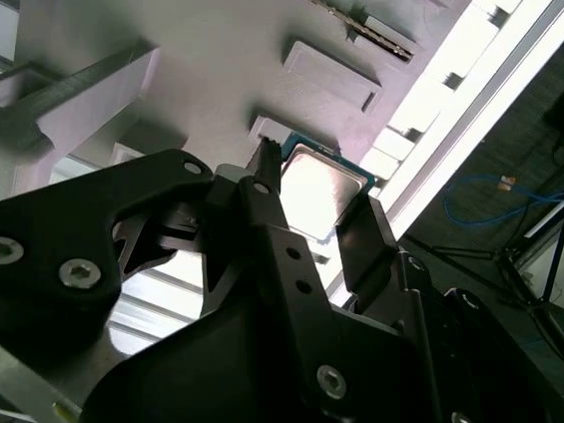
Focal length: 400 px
Query: I want the one farther from the camera, point (43,269) or the cpu @ (318,190). Use a full sentence.
Result: Comparing point (43,269) with the cpu @ (318,190), the object at greater depth is the cpu @ (318,190).
Query: Along the viewing direction, how far away is point (427,279)? Use a full sentence.
Result: Along the camera's viewing axis, point (427,279) is 4.6 inches out.
Query: So how far is the cpu @ (318,190) from point (43,269)? Use a full sentence.
Result: The distance from the cpu @ (318,190) to point (43,269) is 4.1 inches.
Query: What distance separates point (191,373) from the camera? Use a full sentence.
Result: The camera is separated from point (191,373) by 2.5 inches.
Query: Distance from point (191,373) to point (427,279)? Use a full sentence.
Result: The direct distance between point (427,279) and point (191,373) works out to 3.1 inches.
